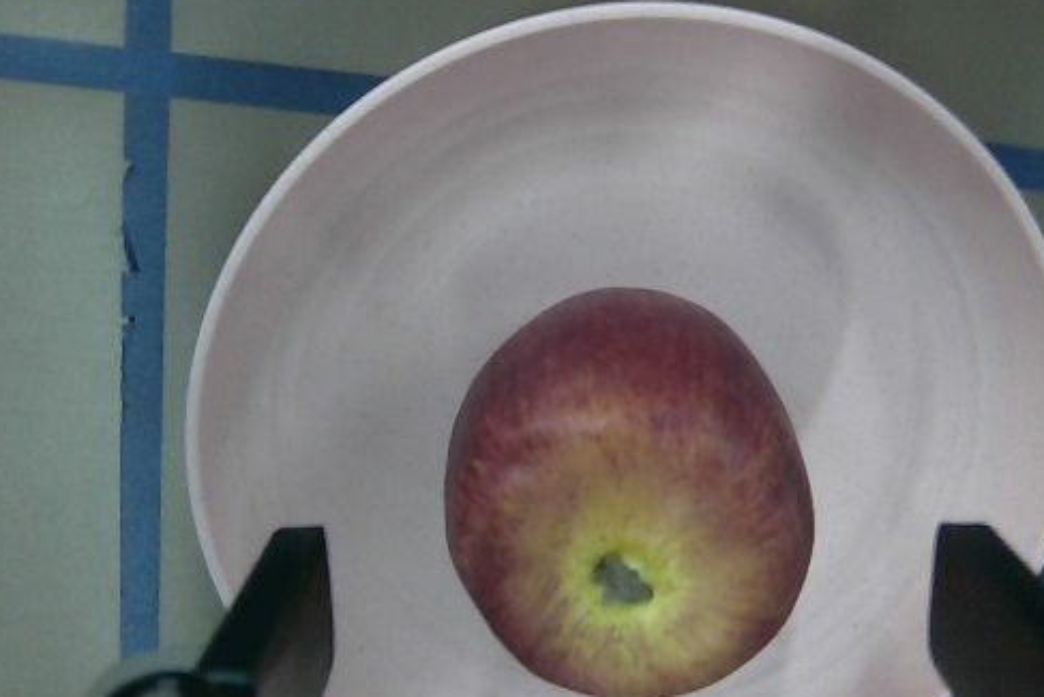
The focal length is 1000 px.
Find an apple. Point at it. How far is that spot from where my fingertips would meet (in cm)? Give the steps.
Where the fingertips would meet: pixel (628, 554), depth ≈ 15.9 cm
Apple: pixel (631, 509), depth ≈ 17.4 cm
Forward = object depth - fingertip depth = 17.4 - 15.9 = 1.5 cm
Right of the fingertips ≈ 0.2 cm
Down from the fingertips ≈ -0.4 cm
Straight-line distance = √(forward² + right² + down²) = √(1.5² + 0.2² + (-0.4)²) = 1.6 cm
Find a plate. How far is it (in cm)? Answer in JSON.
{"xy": [725, 159], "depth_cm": 22.1}
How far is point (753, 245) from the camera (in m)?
0.230
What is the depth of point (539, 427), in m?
0.176
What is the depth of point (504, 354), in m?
0.201
